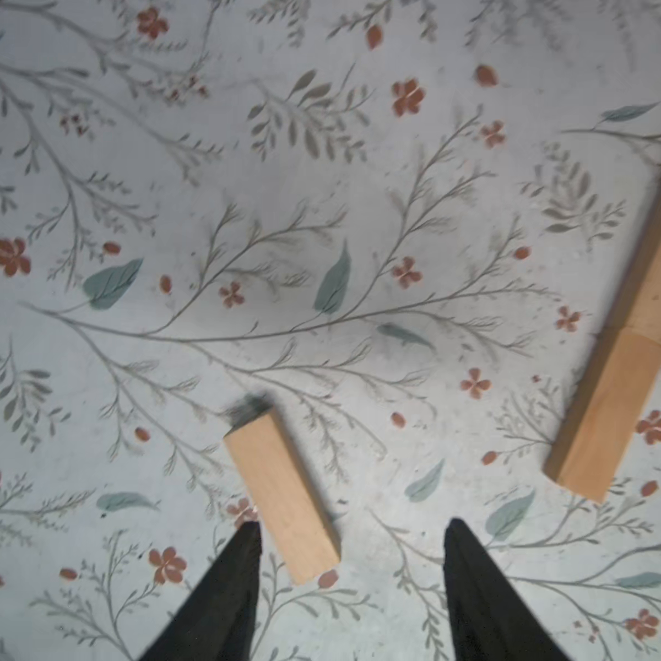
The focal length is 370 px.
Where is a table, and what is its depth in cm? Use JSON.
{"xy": [50, 342], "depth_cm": 18.2}
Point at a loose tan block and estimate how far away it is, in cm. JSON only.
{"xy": [282, 494], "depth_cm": 17.0}
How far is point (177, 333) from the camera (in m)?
0.182
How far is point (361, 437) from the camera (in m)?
0.184
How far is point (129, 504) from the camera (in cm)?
18.5
